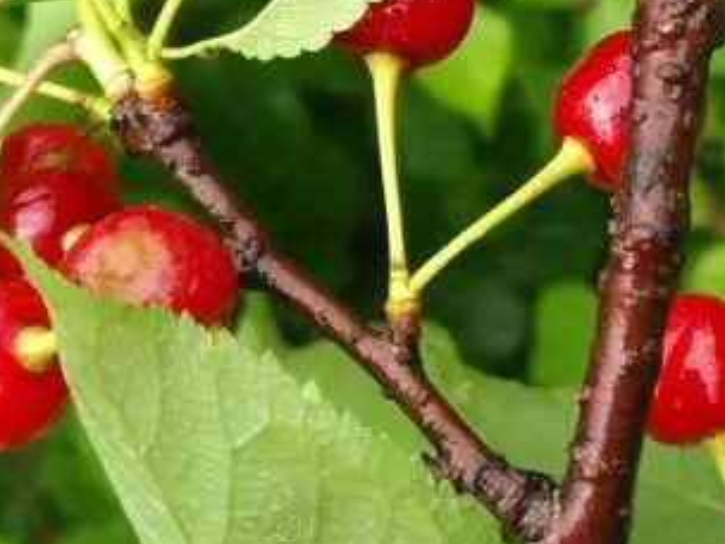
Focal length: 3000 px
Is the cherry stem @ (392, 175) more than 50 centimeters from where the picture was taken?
No
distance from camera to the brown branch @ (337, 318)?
About 19.1 centimeters
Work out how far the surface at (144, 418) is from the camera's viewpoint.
About 17.5 centimeters
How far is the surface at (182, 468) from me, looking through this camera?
About 17.7 centimeters
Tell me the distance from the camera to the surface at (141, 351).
About 17.5 centimeters
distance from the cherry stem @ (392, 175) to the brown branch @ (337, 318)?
About 1.0 centimeters
